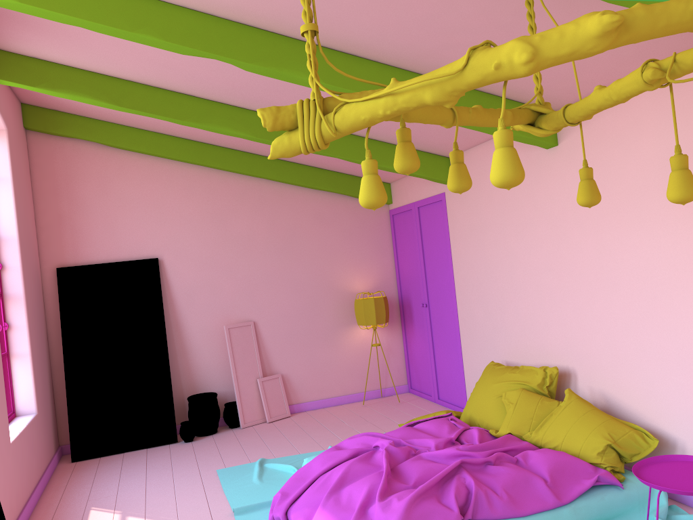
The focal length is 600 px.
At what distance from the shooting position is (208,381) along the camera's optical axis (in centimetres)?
760

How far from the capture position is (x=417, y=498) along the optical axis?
3.64 metres

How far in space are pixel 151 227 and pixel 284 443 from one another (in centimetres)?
311

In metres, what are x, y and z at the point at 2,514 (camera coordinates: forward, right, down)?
(2.80, -1.61, 1.16)

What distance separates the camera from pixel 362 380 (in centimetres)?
824

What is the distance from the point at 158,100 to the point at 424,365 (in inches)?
180

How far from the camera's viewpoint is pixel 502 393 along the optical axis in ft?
16.8

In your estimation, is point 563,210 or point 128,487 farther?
point 128,487

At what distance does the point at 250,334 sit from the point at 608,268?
4.60m

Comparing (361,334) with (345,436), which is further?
(361,334)

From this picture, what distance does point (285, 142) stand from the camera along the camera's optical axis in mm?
2212

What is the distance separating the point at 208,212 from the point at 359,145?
2.39 m

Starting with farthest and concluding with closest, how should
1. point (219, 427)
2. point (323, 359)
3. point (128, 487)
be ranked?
point (323, 359) > point (219, 427) > point (128, 487)

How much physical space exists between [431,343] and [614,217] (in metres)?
3.54

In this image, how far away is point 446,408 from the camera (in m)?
7.31

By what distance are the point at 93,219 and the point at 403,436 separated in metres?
4.63

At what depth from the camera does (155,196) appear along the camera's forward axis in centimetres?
748

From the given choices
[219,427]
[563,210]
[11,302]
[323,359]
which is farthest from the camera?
[323,359]

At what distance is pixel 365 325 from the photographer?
25.6 feet

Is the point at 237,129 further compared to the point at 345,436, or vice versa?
the point at 345,436

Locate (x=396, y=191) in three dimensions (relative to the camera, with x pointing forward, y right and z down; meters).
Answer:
(8.16, 0.68, -1.03)

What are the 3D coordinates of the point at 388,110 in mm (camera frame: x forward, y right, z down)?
(1961, 138, -510)

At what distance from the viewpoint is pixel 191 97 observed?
5.82 m
